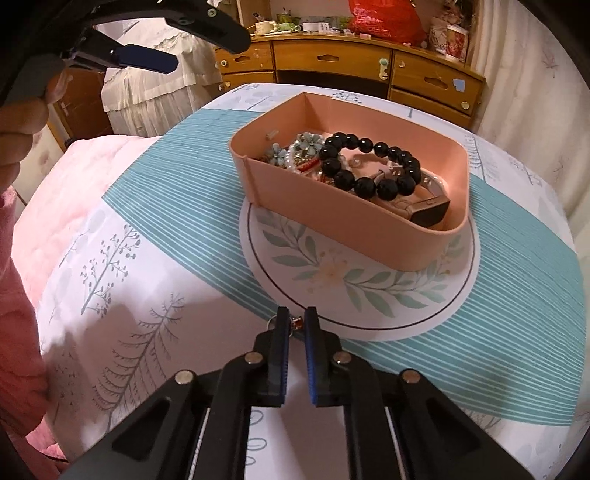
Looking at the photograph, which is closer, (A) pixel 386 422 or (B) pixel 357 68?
(A) pixel 386 422

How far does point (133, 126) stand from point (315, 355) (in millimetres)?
2045

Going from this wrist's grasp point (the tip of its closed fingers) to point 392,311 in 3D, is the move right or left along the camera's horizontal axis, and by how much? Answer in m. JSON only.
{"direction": "right", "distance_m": 0.058}

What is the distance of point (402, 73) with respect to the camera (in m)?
0.540

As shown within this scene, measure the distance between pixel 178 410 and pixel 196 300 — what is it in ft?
0.321

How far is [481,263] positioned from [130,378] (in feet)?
0.914

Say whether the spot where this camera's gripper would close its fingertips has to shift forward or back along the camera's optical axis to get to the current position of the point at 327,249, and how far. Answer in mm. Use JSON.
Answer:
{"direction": "forward", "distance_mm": 23}

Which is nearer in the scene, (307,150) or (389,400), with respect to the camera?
(389,400)

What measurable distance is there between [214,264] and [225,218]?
4.1 cm

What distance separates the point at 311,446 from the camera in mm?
90

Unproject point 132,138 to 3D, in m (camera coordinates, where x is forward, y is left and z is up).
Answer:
(0.600, 0.617, 0.438)

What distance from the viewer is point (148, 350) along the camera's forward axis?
12.3 centimetres

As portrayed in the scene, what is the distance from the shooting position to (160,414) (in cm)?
4.9

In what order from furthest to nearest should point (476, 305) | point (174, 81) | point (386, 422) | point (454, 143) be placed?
point (174, 81)
point (454, 143)
point (476, 305)
point (386, 422)

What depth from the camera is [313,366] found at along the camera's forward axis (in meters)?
0.076

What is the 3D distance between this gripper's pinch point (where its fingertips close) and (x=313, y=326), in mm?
30

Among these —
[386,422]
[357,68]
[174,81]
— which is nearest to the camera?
[386,422]

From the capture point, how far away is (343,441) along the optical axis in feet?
0.296

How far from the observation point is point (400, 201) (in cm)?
13.7

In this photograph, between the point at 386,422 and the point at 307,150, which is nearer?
the point at 386,422

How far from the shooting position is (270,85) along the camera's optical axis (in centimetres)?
34.3

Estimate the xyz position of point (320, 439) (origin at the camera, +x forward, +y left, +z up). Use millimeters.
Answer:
(92, -13, -100)

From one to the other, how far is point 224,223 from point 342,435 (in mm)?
167

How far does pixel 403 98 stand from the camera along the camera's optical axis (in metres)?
0.621

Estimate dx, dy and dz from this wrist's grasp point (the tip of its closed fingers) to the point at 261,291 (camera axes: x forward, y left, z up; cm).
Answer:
(1.1, 2.3, 1.3)

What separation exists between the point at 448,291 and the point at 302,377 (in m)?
0.111

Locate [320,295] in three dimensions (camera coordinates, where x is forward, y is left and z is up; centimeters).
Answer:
(13.6, -1.5, -2.5)
